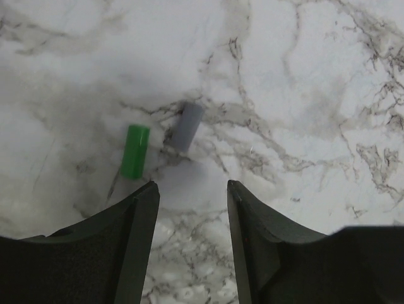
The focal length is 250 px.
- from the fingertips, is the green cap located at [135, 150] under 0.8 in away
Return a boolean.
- False
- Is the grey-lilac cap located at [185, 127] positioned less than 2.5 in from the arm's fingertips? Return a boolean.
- True
